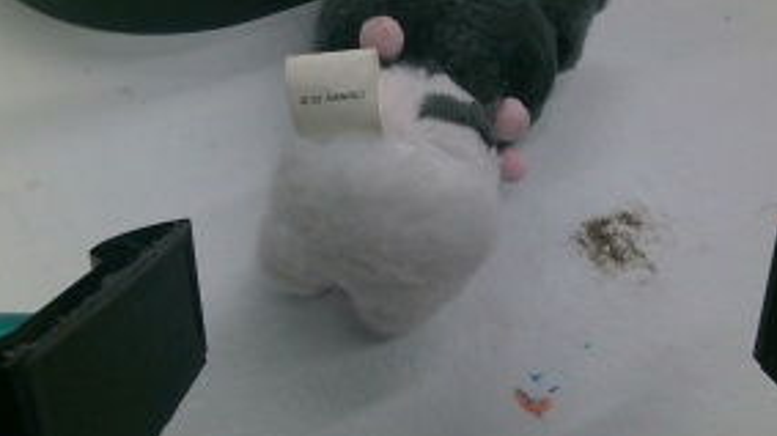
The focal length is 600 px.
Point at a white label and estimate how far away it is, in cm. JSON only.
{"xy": [333, 78], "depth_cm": 10.9}
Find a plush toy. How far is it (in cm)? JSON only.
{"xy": [383, 223], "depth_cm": 10.9}
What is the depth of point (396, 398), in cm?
14.0
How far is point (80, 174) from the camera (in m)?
0.166
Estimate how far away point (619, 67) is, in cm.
20.6
